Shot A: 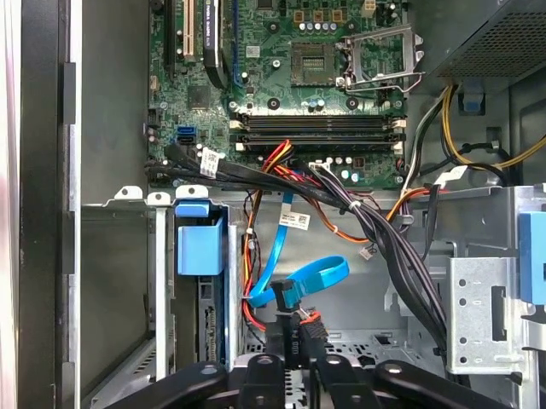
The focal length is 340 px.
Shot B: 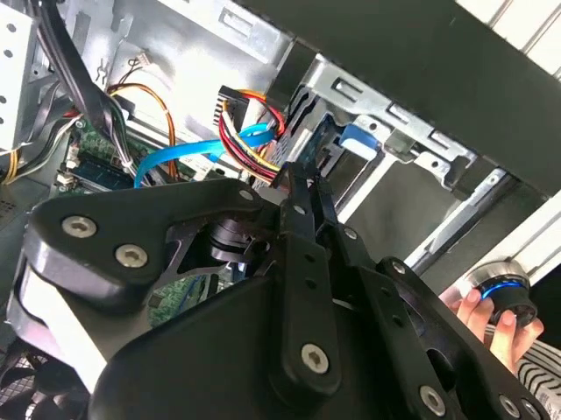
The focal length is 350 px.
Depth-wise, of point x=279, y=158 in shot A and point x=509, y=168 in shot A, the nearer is point x=279, y=158 in shot A.
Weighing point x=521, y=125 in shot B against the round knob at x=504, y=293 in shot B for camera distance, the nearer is point x=521, y=125 in shot B.
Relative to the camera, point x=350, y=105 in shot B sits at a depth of one hundred thirty-six millimetres.
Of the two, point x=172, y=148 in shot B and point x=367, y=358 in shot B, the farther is point x=172, y=148 in shot B.
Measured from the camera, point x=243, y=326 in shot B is seventy-one millimetres away.
